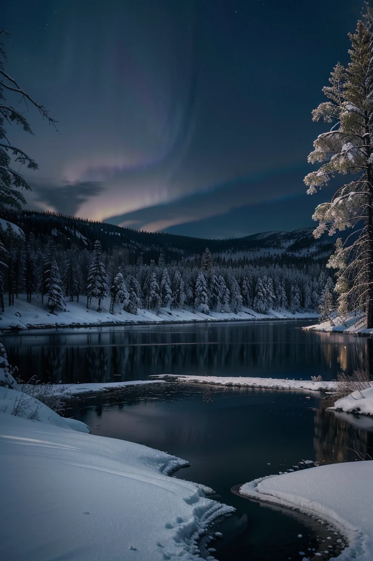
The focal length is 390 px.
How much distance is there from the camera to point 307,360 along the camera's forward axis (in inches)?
1352

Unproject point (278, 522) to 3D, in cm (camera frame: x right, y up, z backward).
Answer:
(174, -460, -731)

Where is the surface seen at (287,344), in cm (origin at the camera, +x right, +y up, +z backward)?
(1267, -804, -4856)

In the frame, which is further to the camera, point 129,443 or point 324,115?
point 324,115

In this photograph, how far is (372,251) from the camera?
15172 mm

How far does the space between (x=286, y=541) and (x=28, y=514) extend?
4.56 meters

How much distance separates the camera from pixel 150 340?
53625mm

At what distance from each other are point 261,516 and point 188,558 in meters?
3.24

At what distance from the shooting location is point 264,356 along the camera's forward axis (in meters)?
37.5

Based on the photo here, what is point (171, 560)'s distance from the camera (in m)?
4.71

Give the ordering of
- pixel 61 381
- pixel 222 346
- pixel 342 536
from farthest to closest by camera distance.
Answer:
pixel 222 346 → pixel 61 381 → pixel 342 536

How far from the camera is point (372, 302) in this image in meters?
15.1

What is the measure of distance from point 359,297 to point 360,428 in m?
4.91

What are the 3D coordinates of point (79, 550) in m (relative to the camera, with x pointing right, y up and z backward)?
(-1.15, -2.90, -4.14)

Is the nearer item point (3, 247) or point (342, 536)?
point (342, 536)

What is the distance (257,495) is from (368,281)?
9.92 m

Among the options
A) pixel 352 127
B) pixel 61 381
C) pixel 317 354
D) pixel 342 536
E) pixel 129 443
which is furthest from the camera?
pixel 317 354

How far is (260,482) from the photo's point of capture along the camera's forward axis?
29.6 feet

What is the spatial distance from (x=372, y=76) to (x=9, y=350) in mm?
38966

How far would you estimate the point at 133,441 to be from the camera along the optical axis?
40.8 ft

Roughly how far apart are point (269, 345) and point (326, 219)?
33.5m

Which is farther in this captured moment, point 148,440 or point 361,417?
point 361,417

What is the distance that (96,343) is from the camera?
4791 cm
